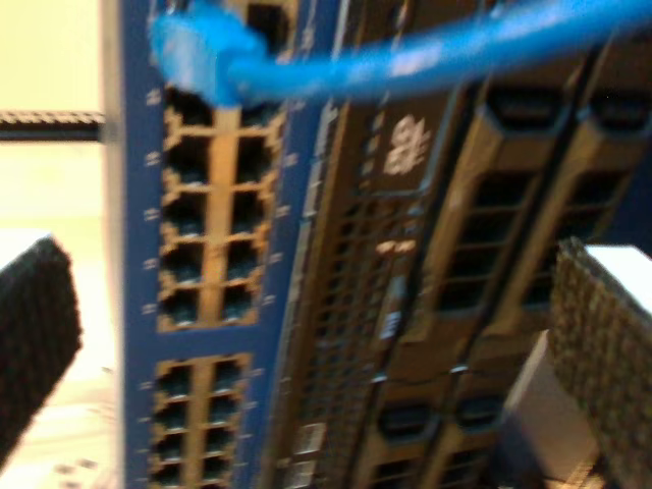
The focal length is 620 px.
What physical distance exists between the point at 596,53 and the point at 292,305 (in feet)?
0.323

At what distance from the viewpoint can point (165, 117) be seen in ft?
0.433

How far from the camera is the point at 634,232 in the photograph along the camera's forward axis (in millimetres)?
183

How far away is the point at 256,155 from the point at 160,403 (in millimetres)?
85

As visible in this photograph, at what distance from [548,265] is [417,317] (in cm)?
4.1

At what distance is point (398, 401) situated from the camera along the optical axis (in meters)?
0.208

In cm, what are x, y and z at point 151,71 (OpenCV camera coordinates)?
(-3.7, -3.4, 12.6)

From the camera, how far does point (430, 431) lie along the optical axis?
219mm

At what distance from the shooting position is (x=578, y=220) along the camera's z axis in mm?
172

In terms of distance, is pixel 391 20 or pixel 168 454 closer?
pixel 391 20

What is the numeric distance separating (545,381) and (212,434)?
0.116m

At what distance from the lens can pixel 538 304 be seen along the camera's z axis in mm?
189

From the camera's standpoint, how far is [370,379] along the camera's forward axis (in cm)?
19.7

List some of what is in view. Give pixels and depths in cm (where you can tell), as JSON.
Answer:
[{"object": "cable", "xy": [458, 46]}, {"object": "blue switch", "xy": [205, 256], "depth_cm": 15.8}]

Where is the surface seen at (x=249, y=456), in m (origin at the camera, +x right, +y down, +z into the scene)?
(-0.029, 0.073, 0.212)

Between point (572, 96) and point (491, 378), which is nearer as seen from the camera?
point (572, 96)

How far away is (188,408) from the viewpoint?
0.191 m

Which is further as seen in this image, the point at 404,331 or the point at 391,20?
the point at 404,331
